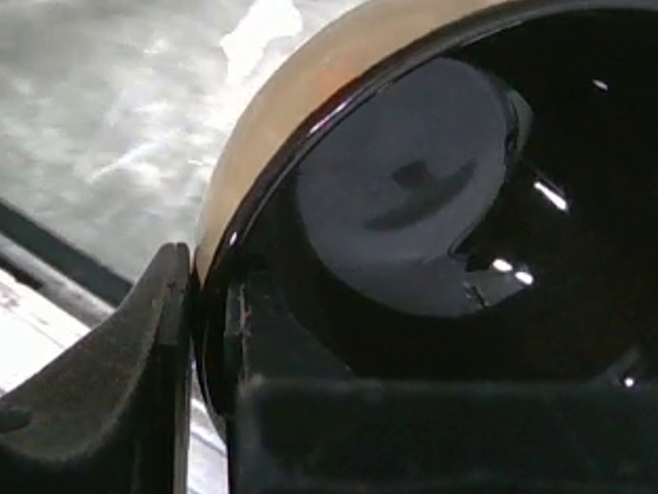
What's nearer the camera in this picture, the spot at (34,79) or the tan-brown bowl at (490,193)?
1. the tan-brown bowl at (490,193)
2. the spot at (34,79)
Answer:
1.
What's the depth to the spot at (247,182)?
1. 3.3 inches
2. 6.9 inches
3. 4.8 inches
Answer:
3.
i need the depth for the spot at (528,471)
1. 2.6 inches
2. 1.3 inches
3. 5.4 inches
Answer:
2.
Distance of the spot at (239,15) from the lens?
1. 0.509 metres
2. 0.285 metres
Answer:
2.
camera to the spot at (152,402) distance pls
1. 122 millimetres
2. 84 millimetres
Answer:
2.
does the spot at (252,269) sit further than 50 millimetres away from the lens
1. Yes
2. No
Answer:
1.
